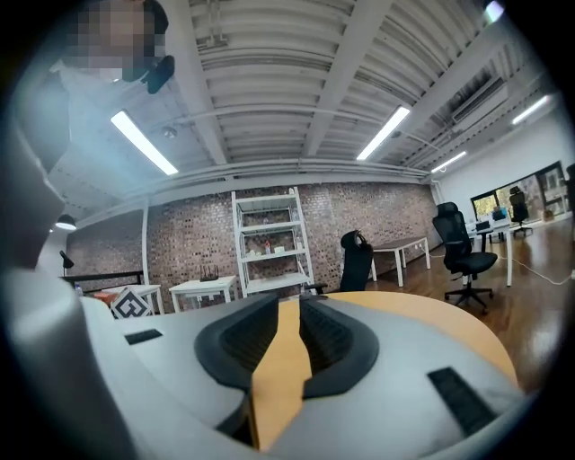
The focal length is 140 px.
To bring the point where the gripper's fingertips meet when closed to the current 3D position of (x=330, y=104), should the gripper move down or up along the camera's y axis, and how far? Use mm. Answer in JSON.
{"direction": "up", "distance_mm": 1537}

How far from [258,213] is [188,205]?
148.1 centimetres

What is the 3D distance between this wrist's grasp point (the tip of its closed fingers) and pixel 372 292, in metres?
0.729

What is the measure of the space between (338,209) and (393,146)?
174.9cm

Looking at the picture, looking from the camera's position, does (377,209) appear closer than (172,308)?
No

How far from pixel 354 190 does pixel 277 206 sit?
1.793 meters

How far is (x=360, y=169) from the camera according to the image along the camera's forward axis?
258.6 cm

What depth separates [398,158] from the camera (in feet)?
9.181

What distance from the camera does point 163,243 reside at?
2.141 m

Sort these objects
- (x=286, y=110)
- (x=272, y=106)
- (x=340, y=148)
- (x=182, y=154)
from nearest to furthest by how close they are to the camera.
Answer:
(x=272, y=106) → (x=286, y=110) → (x=182, y=154) → (x=340, y=148)

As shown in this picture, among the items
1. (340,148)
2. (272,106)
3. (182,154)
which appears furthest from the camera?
(340,148)

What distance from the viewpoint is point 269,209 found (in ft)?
8.002

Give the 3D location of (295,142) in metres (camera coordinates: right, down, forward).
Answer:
(0.095, -1.523, 2.188)

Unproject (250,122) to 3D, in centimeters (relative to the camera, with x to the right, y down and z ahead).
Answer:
(-56.5, -150.9, 162.4)

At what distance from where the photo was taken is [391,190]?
9.893ft

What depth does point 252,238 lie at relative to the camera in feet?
7.684

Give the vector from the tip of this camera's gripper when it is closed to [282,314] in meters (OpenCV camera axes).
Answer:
(-0.027, 0.353, 0.467)

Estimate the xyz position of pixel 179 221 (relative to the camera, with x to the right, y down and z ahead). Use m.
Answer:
(-2.192, -0.131, 2.271)

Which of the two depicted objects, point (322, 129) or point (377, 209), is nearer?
point (322, 129)

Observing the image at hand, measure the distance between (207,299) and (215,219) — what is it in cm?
145.4

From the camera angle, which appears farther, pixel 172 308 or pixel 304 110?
pixel 172 308

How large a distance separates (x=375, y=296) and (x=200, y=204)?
9.673 ft

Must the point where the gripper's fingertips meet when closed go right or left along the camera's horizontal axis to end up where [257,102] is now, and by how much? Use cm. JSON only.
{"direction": "left", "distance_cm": 39.8}

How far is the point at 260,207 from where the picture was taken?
228.3cm

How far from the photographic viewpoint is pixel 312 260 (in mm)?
2381

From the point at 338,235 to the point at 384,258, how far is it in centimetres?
126.8

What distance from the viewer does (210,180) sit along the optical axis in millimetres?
2445
